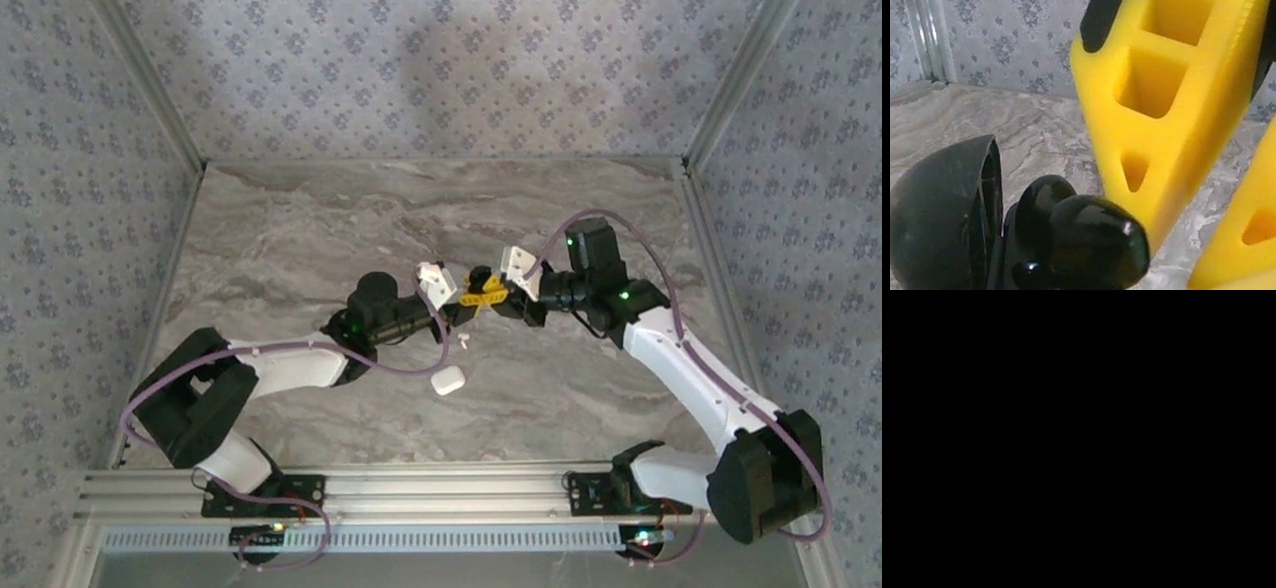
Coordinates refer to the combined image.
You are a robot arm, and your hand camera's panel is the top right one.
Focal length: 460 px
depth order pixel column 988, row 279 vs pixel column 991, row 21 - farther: pixel column 991, row 21
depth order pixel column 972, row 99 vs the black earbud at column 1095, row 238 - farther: pixel column 972, row 99
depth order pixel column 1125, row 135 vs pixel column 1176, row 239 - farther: pixel column 1176, row 239
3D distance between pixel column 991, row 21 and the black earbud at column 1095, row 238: 70.4 cm
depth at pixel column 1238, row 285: 6.8 cm
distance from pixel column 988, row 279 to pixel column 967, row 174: 1.6 cm
